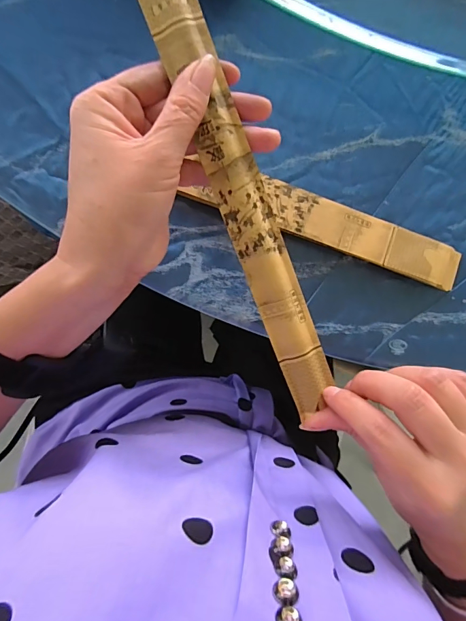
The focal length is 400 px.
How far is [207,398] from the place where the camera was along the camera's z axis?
41.1 centimetres

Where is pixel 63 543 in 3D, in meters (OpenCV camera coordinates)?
(-0.077, 0.106, 0.183)

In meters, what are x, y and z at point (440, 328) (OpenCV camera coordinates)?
(0.165, 0.014, 0.313)

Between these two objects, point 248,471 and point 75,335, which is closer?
point 75,335

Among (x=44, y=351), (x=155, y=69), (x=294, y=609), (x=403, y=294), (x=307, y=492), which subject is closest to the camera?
(x=294, y=609)

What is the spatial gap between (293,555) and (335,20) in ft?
1.099

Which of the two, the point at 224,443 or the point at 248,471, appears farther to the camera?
the point at 224,443

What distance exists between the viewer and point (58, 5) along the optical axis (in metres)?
0.284

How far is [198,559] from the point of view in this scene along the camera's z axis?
0.623 ft

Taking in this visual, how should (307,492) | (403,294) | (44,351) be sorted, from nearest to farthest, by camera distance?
(44,351) → (307,492) → (403,294)

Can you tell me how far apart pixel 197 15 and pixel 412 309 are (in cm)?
24.5

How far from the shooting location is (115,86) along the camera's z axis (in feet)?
0.658

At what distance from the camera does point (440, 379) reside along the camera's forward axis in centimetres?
20.3

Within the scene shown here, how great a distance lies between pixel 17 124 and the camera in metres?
0.278

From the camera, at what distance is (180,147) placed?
200 mm

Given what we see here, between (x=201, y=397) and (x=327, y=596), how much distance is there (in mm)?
243

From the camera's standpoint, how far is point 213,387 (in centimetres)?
43.2

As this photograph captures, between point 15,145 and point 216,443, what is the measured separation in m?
0.261

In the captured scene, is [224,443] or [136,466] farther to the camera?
[224,443]

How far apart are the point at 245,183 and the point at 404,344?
183 mm

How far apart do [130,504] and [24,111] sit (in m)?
0.264

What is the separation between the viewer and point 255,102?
0.703ft

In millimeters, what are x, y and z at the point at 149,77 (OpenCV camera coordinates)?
(-43, -121, 207)
